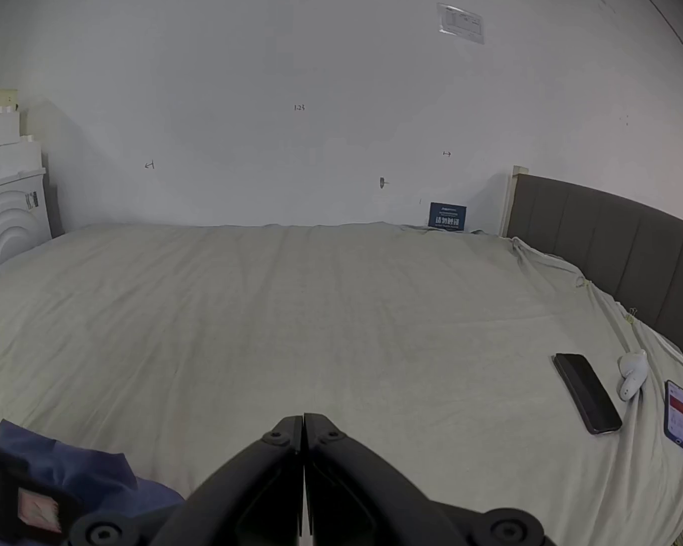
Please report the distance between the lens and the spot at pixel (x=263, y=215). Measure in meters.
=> 1.125 meters.
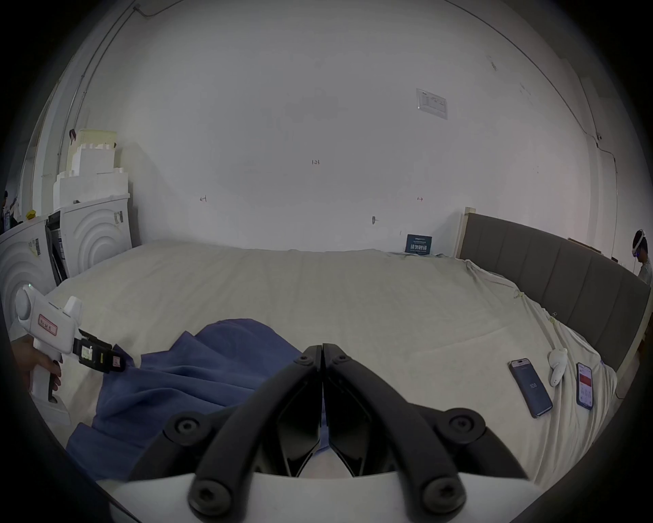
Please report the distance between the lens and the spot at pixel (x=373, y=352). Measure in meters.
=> 0.345 meters.
